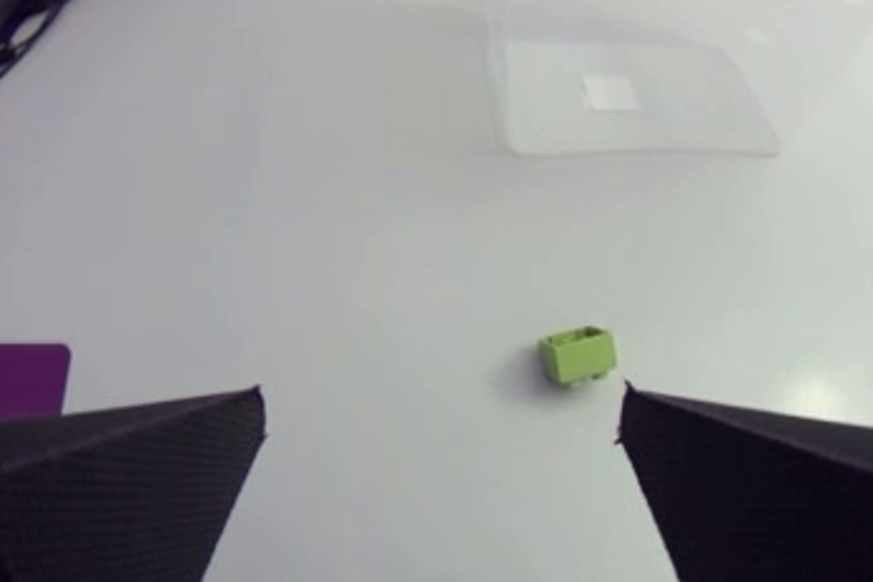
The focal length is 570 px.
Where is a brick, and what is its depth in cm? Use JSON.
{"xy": [578, 357], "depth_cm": 27.3}
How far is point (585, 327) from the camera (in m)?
0.296
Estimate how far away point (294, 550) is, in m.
0.252
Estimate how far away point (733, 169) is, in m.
0.381
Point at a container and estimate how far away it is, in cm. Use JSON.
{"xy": [638, 99], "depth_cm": 34.6}
